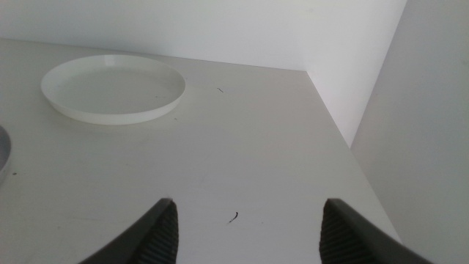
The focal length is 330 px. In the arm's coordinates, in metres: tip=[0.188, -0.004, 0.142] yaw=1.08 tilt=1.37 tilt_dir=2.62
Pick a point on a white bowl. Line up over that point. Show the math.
White bowl: pixel (112, 89)
Going straight down, the gripper lands: below the image
Error right in the image ≈ -0.169 m
Error up in the image ≈ 0.357 m
Image right, in the arm's axes = (cos(yaw), sin(yaw)) = (cos(1.08), sin(1.08)) = (0.471, 0.882)
Image up, in the arm's axes = (-sin(yaw), cos(yaw)) = (-0.882, 0.471)
Move = error right · image right + error up · image up = -0.169 · (0.471, 0.882) + 0.357 · (-0.882, 0.471) = (-0.394, 0.019) m
Goal = tip + move = (0.188, -0.004) + (-0.394, 0.019) = (-0.206, 0.015) m
Length of the move = √((-0.394)² + 0.019²) = 0.394 m
Lined up already (within 0.02 m)? 0.394 ≥ 0.02, so no
